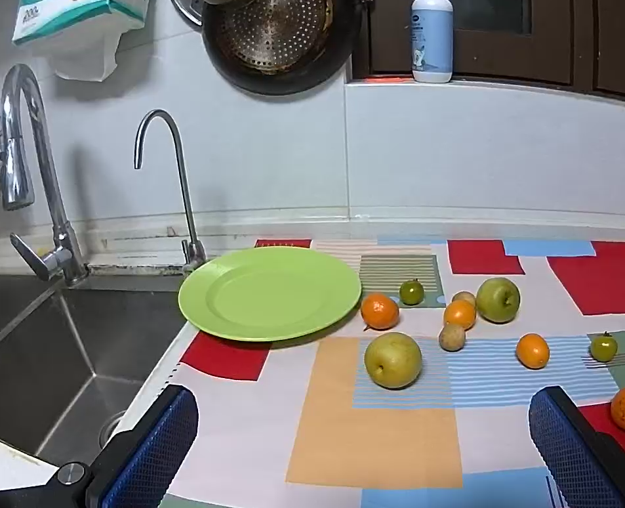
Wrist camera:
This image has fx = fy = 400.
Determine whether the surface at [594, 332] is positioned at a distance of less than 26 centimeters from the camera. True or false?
false

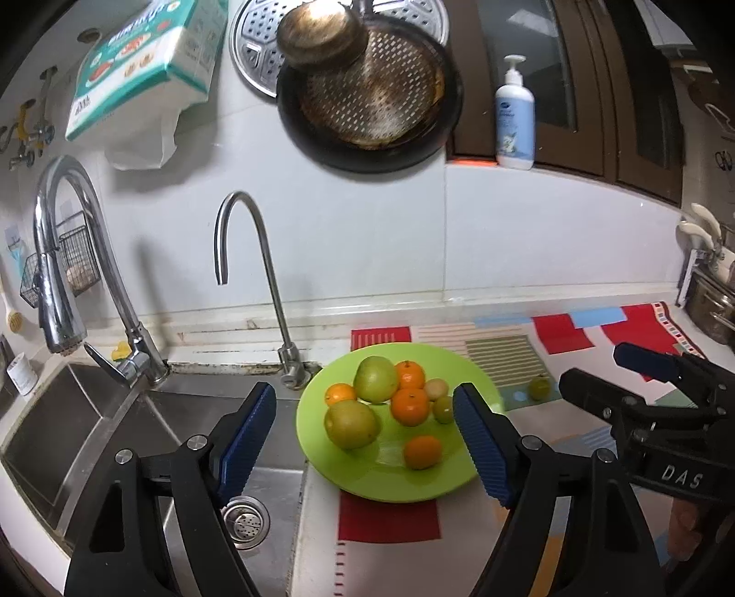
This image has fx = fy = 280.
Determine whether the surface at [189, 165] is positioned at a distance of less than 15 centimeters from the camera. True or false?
false

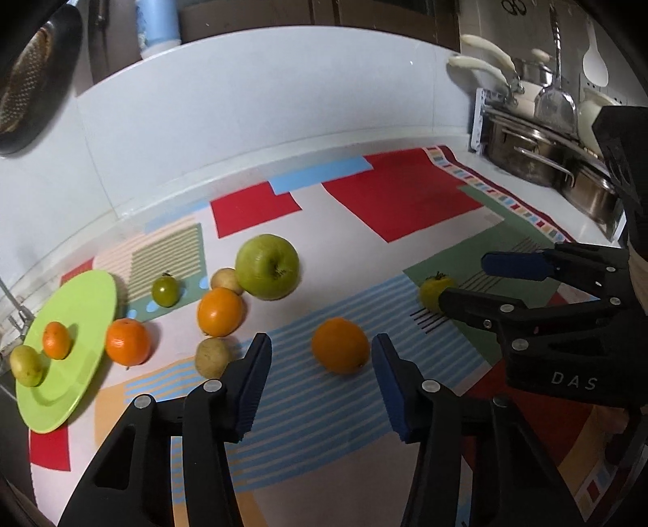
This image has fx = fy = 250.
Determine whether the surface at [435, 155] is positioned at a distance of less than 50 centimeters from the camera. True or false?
true

